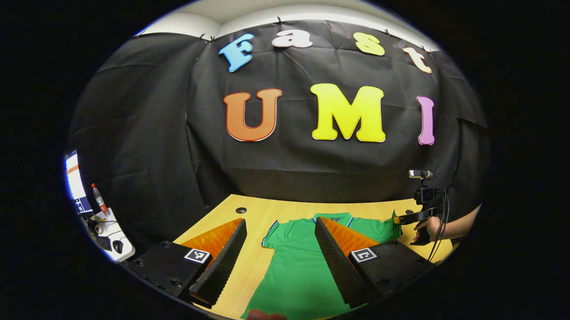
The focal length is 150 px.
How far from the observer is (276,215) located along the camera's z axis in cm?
38.4

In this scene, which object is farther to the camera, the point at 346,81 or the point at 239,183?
the point at 239,183

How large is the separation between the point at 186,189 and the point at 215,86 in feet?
1.631

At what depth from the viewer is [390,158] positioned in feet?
1.291

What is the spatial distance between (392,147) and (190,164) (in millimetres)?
795

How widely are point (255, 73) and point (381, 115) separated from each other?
0.444 metres

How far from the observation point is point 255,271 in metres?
0.185

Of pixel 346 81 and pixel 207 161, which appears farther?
pixel 207 161

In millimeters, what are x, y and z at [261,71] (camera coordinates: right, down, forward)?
(-80, -343, 395)

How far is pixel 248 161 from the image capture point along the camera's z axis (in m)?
0.494

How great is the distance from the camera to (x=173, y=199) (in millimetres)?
434

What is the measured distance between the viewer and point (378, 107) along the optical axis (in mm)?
359

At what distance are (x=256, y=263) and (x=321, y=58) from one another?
0.652 m

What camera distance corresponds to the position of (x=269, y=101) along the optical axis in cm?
42.2

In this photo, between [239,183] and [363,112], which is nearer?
[363,112]

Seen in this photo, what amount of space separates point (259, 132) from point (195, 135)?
11.56 inches

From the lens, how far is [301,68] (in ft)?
1.215

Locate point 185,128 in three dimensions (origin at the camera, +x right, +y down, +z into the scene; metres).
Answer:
(-0.432, -0.161, 0.498)

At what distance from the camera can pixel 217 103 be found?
454 mm

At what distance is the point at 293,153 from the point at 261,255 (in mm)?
342

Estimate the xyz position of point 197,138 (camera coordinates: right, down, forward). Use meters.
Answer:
(-0.361, -0.106, 0.506)
